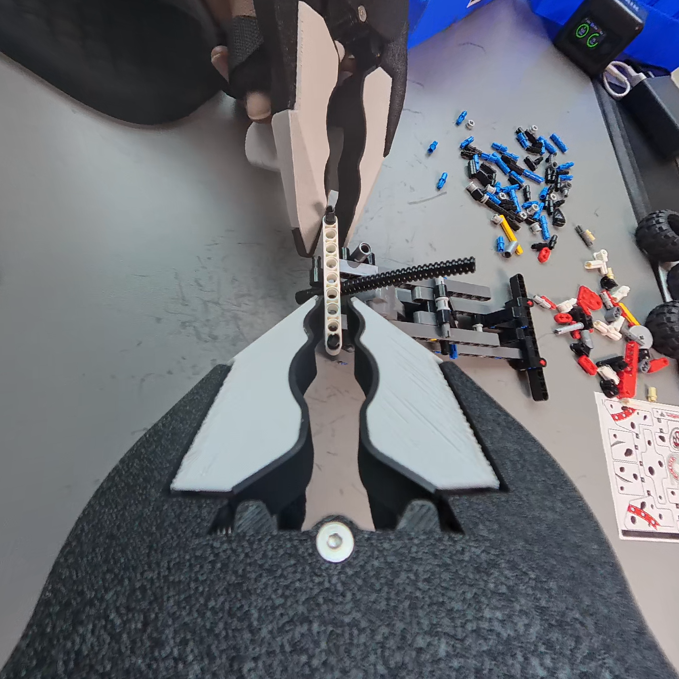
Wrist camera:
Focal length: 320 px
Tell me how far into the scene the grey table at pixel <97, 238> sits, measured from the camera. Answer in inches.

About 7.5 inches.

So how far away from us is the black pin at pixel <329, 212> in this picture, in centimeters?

About 15.9 centimeters.

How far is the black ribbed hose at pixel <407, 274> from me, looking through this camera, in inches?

About 5.8 inches.

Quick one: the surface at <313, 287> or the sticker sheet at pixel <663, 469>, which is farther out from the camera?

The sticker sheet at pixel <663, 469>.

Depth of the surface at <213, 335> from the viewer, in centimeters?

About 19.7 centimeters.

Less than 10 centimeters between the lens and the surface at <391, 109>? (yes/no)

No.

